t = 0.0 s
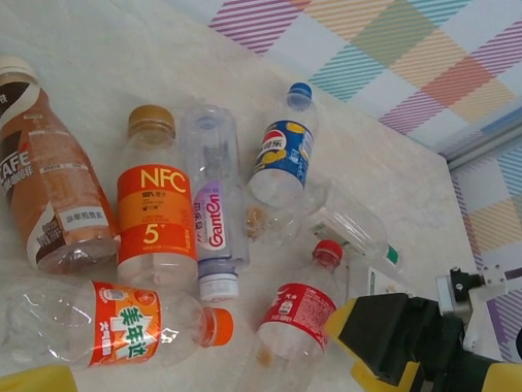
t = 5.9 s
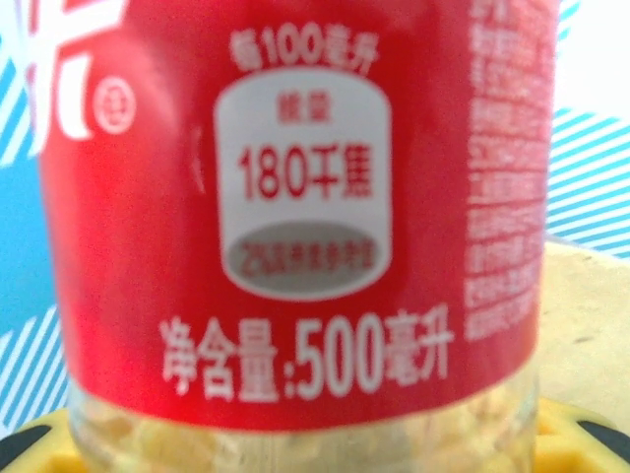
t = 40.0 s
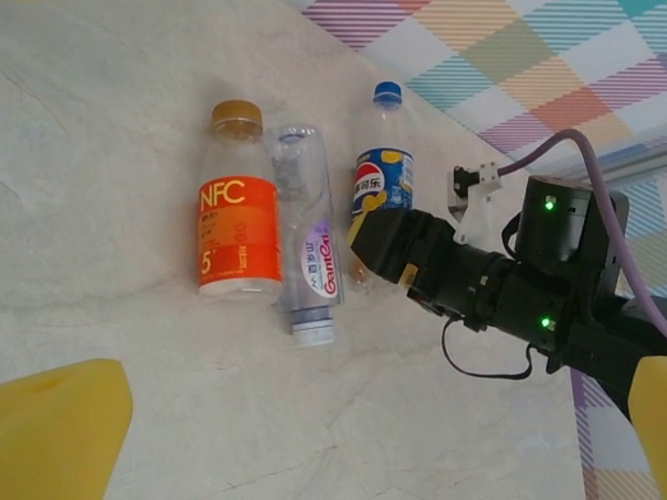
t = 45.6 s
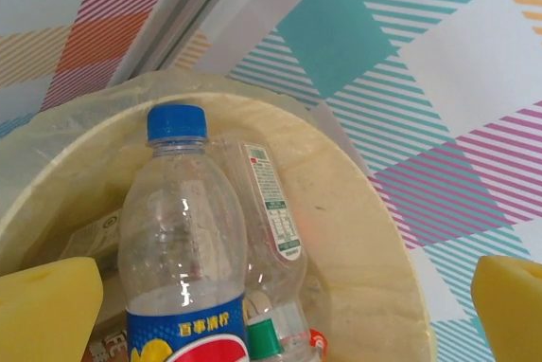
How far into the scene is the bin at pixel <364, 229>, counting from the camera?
28.5 cm.

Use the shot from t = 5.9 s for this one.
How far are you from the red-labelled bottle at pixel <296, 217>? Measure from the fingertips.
5.5 cm.

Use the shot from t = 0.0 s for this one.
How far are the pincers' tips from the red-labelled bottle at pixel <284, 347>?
25.5 cm.

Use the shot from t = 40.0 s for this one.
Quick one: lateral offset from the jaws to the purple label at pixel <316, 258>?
Left by 4.6 cm.

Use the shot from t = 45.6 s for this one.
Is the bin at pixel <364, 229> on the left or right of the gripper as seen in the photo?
Right.

